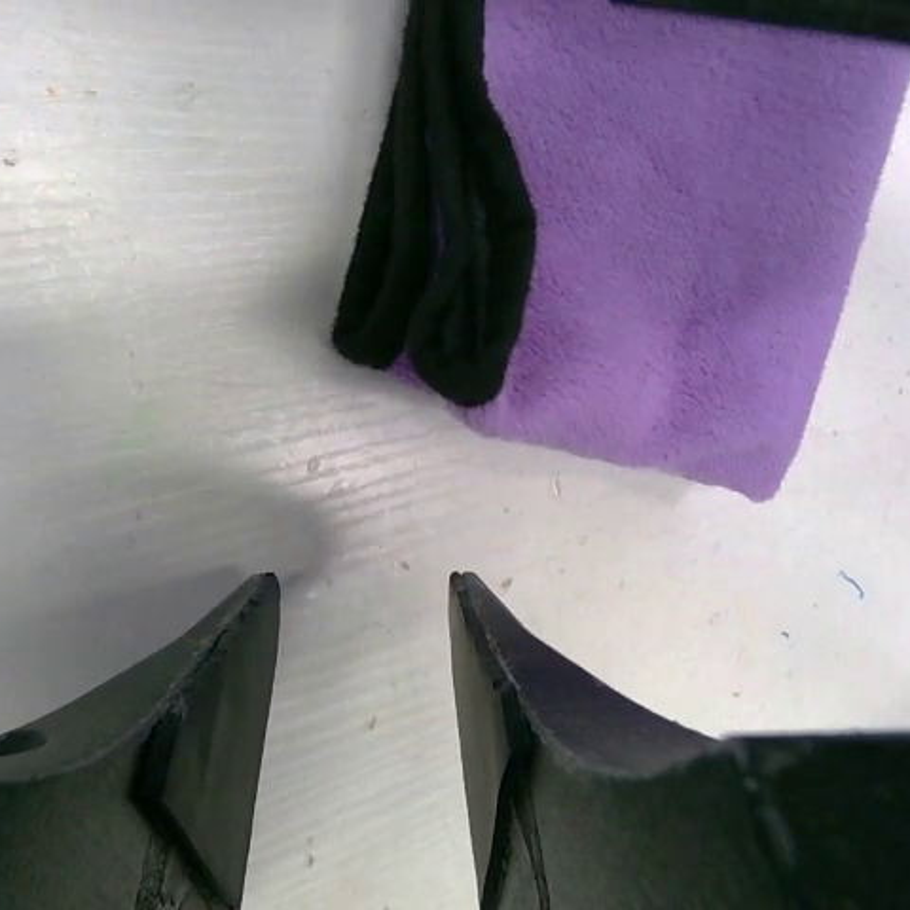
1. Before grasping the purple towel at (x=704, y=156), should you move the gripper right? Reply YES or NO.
YES
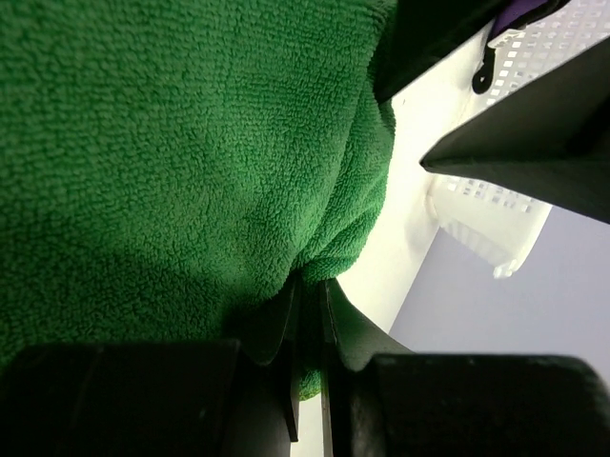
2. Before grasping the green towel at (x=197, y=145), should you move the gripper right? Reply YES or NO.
NO
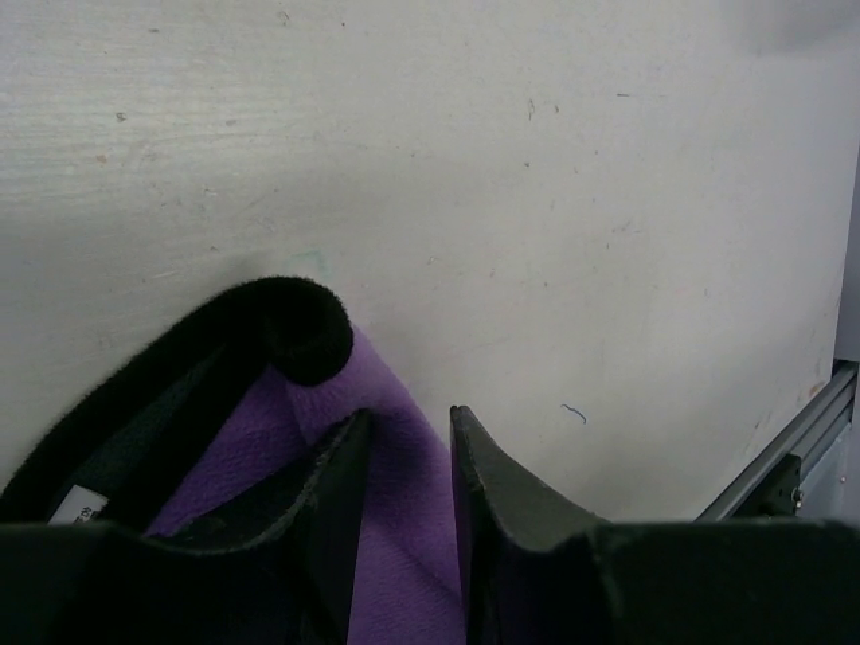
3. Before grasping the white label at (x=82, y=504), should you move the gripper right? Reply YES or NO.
NO
